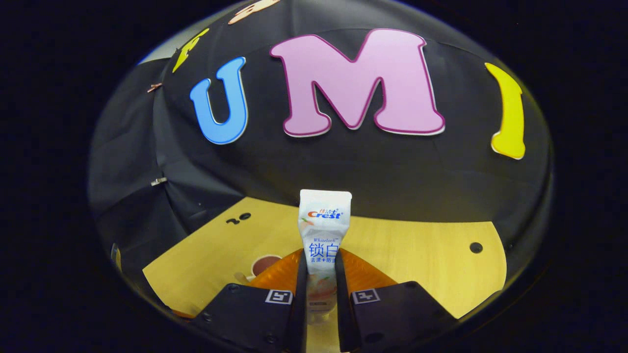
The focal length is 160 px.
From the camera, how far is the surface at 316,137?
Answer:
36.8cm
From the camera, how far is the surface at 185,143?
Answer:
53.8cm
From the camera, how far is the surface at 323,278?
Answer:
11.1cm
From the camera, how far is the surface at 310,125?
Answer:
34.8cm
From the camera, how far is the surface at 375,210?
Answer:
46.0cm
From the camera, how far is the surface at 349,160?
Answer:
37.9cm
